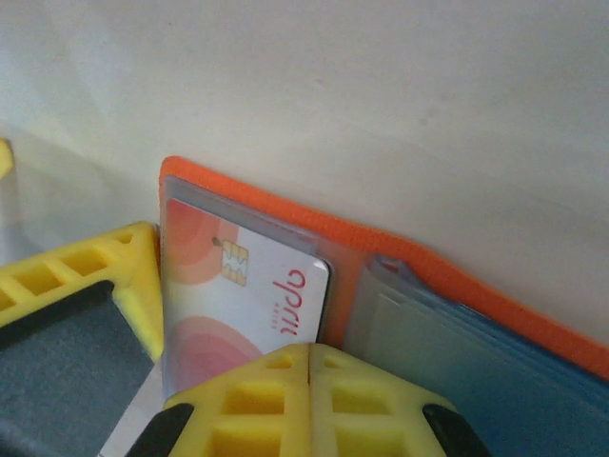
Quick one: depth of the pale credit card near (x=247, y=286)? Report lengths in centimetres. A rough figure will do. Answer: 10 cm or so.
Given the spot at pixel (x=127, y=71) and the spot at pixel (x=142, y=422), return the one farther from the camera. Answer: Probably the spot at pixel (x=142, y=422).
Depth check: which is nearer the camera, the spot at pixel (x=471, y=88) or the spot at pixel (x=212, y=268)? Answer: The spot at pixel (x=471, y=88).
If I'm looking through this camera, how far away is the card holder near (x=285, y=214)? Report lengths in centimetres. A rough figure will do. Answer: Maybe 9 cm.
